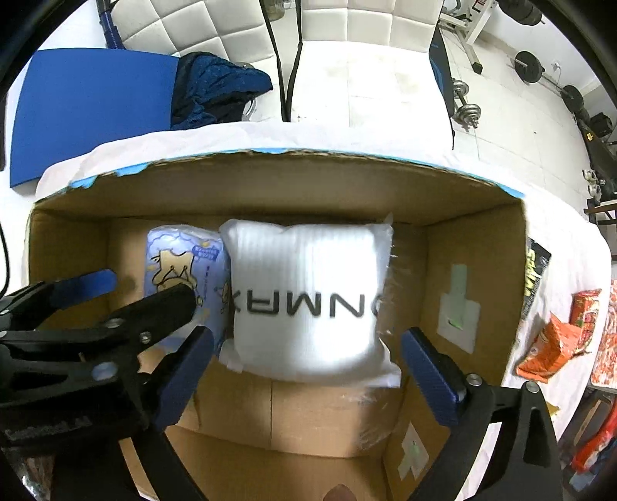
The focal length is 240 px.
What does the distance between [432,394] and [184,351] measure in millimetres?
99

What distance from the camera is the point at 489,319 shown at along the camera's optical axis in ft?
0.300

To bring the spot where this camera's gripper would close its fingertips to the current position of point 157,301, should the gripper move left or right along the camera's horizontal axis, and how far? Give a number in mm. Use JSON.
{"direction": "left", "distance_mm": 62}

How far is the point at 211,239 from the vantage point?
15.4 cm

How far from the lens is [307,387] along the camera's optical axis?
18.5 cm

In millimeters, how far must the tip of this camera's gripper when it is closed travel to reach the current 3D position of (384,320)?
79

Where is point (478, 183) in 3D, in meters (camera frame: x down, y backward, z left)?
(-0.030, -0.069, -0.065)

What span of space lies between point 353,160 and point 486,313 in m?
0.101

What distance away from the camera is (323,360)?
12.2 cm

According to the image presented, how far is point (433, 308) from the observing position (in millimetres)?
156

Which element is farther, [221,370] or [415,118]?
[415,118]

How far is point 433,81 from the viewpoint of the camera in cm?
46.1

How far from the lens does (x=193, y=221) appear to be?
0.603ft

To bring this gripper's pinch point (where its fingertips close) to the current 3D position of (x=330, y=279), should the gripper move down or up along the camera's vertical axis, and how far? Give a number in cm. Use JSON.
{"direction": "up", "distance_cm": 2.7}

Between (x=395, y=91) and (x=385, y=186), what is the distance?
1.941 feet

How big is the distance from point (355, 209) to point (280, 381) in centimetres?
15.3

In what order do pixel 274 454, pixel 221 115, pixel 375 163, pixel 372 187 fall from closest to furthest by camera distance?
pixel 375 163
pixel 372 187
pixel 274 454
pixel 221 115

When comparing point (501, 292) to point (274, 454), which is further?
point (274, 454)

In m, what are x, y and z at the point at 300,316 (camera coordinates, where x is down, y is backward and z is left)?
(0.029, -0.121, 0.003)

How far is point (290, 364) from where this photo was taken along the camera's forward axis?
4.94 inches

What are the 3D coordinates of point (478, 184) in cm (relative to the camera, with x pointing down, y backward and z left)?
(-2.9, -7.0, -6.6)

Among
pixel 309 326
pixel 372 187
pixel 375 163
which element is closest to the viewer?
pixel 375 163

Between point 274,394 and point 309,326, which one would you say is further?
point 274,394

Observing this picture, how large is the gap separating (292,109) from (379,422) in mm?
609

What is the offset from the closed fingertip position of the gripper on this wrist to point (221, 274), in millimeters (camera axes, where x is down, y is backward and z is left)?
(-28, -27, 61)

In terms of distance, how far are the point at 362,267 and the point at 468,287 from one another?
67 millimetres

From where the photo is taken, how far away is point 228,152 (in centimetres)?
7.1
